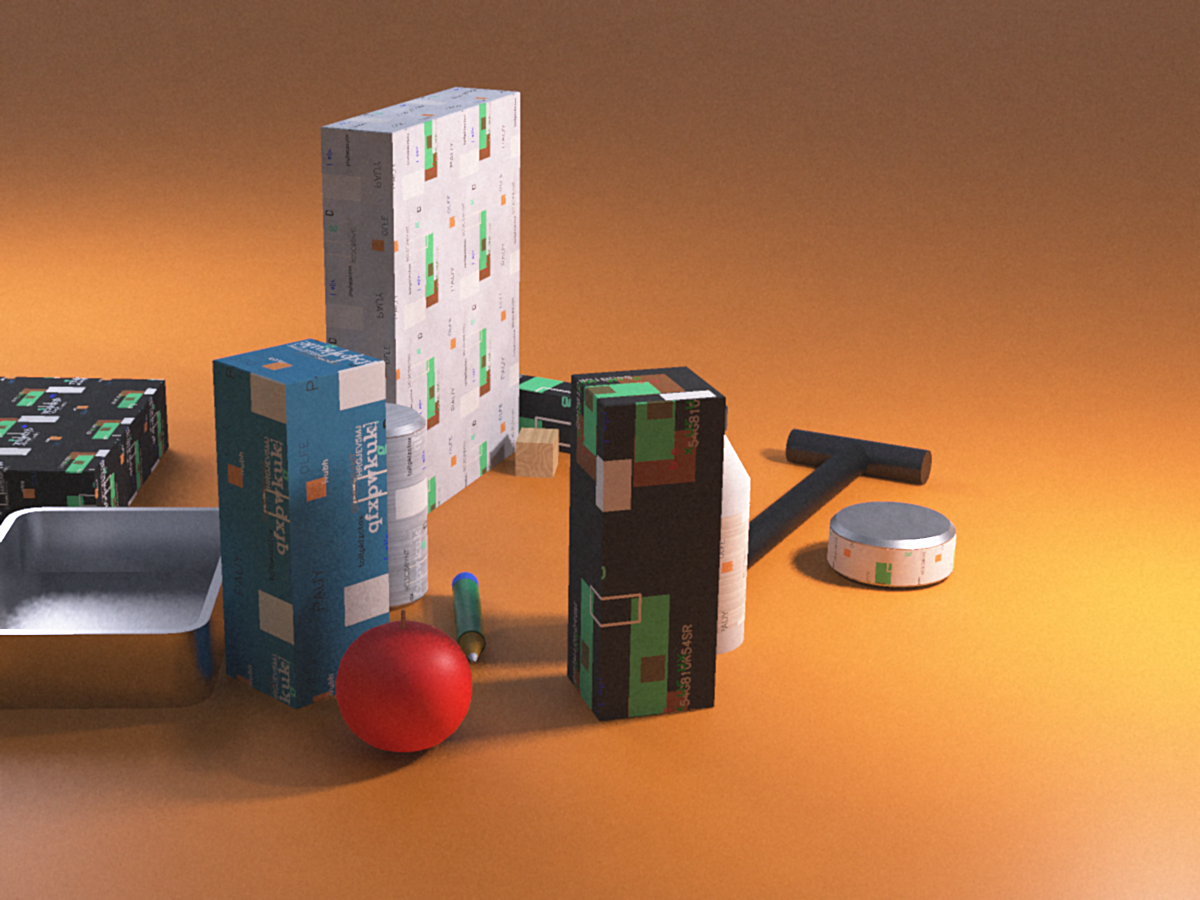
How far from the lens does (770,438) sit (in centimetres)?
165.2

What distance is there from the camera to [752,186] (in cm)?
268.9

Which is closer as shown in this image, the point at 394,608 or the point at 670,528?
the point at 670,528

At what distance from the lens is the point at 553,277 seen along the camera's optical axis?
2176 mm

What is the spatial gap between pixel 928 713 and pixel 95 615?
1.704 ft

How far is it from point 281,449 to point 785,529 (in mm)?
428

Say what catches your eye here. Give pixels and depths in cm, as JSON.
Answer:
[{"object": "box", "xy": [300, 512], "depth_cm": 112.3}]

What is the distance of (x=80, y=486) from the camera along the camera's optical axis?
137.3cm

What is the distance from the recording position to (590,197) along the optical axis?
2.60m

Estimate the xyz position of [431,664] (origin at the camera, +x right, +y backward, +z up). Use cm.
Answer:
(-9.0, -107.9, -11.4)

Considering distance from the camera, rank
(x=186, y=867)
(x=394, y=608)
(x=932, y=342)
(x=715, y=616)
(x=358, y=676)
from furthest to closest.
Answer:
(x=932, y=342) → (x=394, y=608) → (x=715, y=616) → (x=358, y=676) → (x=186, y=867)

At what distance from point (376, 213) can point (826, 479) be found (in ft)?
1.26

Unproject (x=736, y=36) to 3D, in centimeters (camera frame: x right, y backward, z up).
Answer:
(28.9, -429.4, 87.6)

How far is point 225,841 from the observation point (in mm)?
1012

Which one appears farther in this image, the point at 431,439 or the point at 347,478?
the point at 431,439

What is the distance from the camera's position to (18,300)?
2.04 meters

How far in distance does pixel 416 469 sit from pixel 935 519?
35.8cm

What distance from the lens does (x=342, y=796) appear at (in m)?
1.06
